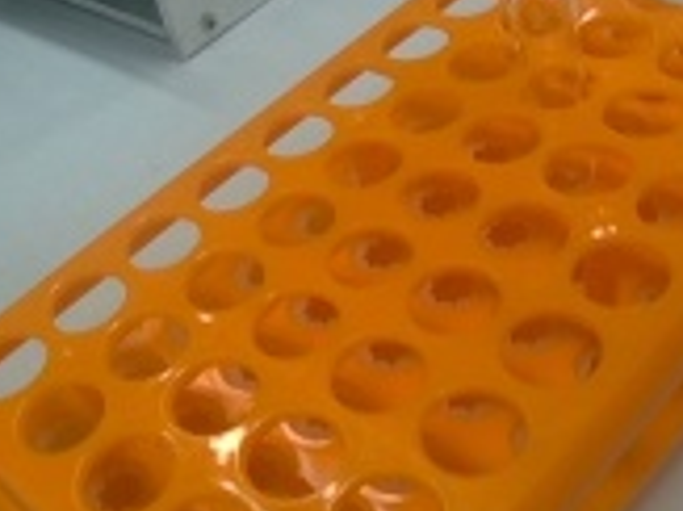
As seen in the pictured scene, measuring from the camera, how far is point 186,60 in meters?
0.36

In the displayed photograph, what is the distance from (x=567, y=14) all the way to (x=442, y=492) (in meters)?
0.12

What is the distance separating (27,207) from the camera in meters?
0.31

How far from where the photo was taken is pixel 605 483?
0.18 metres

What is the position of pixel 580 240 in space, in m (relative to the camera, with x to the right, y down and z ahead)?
(0.047, -0.003, 0.184)

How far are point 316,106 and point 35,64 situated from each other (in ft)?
0.65

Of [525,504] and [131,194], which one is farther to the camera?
[131,194]

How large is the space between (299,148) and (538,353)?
9.4 centimetres

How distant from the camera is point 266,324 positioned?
187mm

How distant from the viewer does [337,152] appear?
0.22 metres

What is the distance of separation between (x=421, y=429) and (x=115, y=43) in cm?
27.6

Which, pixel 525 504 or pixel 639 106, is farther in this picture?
pixel 639 106

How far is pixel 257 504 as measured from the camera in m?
0.15

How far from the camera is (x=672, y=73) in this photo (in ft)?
0.74

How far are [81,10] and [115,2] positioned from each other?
0.160ft

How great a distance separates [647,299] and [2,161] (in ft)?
0.82

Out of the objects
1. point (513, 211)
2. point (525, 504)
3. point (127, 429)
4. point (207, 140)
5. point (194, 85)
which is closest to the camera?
point (525, 504)

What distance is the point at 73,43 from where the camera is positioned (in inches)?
15.40

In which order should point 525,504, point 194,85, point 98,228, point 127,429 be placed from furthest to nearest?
1. point 194,85
2. point 98,228
3. point 127,429
4. point 525,504

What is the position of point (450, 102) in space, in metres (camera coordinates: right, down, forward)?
(0.026, -0.037, 0.228)

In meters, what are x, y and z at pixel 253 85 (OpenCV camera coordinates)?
(-0.033, -0.062, 0.340)

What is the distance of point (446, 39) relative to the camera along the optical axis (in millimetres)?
246

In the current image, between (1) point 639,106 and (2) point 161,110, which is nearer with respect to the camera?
(1) point 639,106
